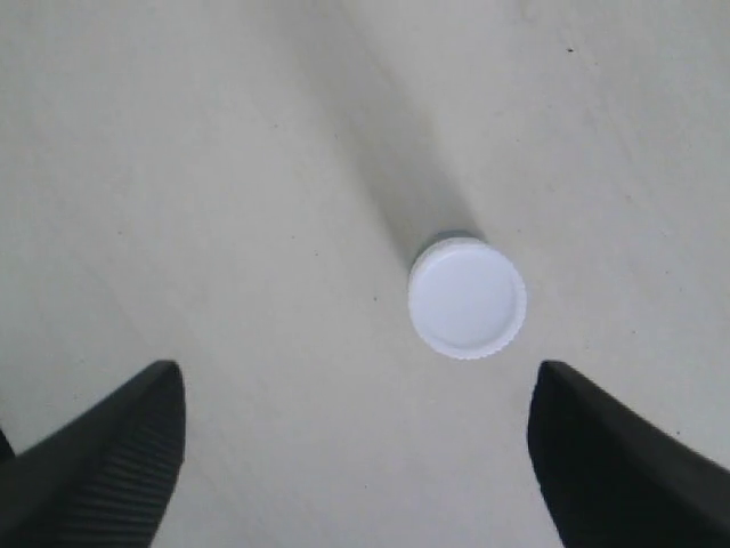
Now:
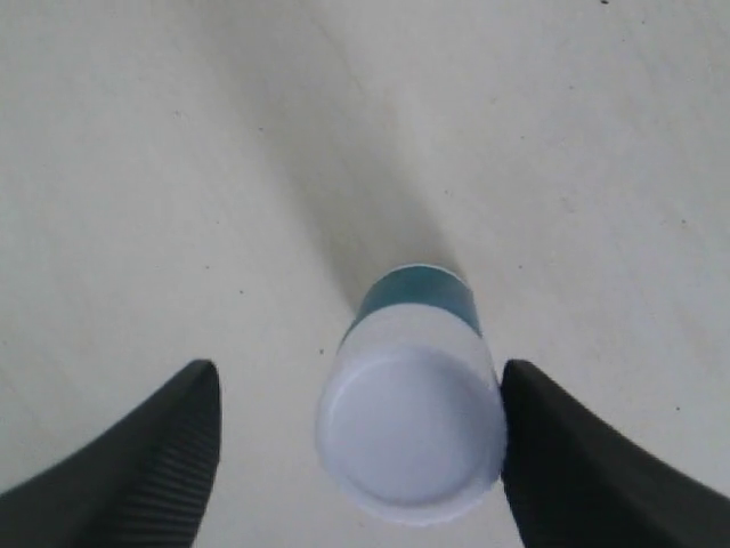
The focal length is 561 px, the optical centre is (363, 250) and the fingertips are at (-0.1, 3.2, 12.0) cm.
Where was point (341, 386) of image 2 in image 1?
[424, 272]
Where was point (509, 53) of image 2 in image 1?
[506, 81]
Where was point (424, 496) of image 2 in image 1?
[477, 339]
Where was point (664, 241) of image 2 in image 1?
[616, 210]
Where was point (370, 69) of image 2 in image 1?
[411, 91]
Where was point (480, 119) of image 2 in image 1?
[489, 127]
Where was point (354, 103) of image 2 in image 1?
[401, 115]
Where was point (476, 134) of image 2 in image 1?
[487, 137]
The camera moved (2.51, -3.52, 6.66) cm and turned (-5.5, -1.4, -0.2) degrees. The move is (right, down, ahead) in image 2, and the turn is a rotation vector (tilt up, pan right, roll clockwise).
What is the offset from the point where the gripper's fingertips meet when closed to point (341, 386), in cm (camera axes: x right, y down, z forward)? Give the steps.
Match in image 1: (424, 272)
Lens distortion: small
Corrected for the turn = (424, 272) rotated by (5.5, 1.4, 0.2) degrees = (438, 218)
Parallax in y = 218 - 386 = -168 px
Pixels from centre = 218 - 250 = -32 px
Depth = (focal length * move down - pixels from centre * move ahead) / parallax = (561 * (-3.52) - (-32) * 6.66) / (-168) = (-1974.72 - (-213.12)) / (-168) = -1761.6 / (-168) = 10.5 cm
Right of the camera = (x - centre x) * depth / focal length = (341 - 363) * 10.5 / 561 = -0.4 cm
Down from the camera = (y - centre y) * depth / focal length = (386 - 250) * 10.5 / 561 = 2.5 cm
Offset = (right, down, depth) - fingertips = (-0.4, 2.5, 10.5) - (-0.1, 3.2, 12.0) = (-0.3, -0.7, -1.5) cm
Would closing now pinch that exact spot? maybe
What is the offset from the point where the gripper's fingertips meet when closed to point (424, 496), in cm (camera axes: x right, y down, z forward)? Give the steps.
Match in image 1: (477, 339)
Lens distortion: small
Corrected for the turn = (477, 339) rotated by (5.5, 1.4, 0.2) degrees = (490, 285)
Parallax in y = 285 - 496 = -211 px
Pixels from centre = 285 - 250 = 35 px
Depth = (focal length * move down - pixels from centre * move ahead) / parallax = (561 * (-3.52) - 35 * 6.66) / (-211) = (-1974.72 - 233.1) / (-211) = -2207.82 / (-211) = 10.5 cm
Right of the camera = (x - centre x) * depth / focal length = (424 - 363) * 10.5 / 561 = 1.1 cm
Down from the camera = (y - centre y) * depth / focal length = (496 - 250) * 10.5 / 561 = 4.6 cm
Offset = (right, down, depth) - fingertips = (1.1, 4.6, 10.5) - (-0.1, 3.2, 12.0) = (1.2, 1.4, -1.5) cm
Would closing now pinch that exact spot? yes
